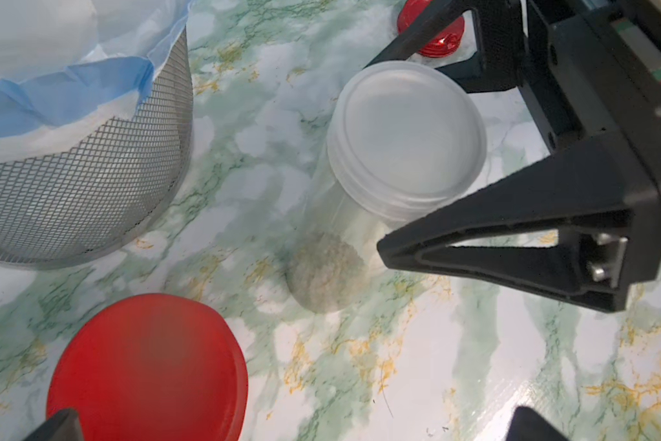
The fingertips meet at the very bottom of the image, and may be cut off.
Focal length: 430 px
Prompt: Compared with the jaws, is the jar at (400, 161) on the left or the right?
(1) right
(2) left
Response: 1

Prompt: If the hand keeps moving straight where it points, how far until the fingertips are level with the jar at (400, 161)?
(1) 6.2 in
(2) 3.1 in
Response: 2

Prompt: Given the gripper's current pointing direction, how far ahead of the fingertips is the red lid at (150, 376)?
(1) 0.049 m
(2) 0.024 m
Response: 1

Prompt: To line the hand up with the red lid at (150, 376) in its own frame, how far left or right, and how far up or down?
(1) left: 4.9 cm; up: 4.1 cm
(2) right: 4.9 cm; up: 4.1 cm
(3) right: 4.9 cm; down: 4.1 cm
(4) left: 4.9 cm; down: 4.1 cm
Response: 4

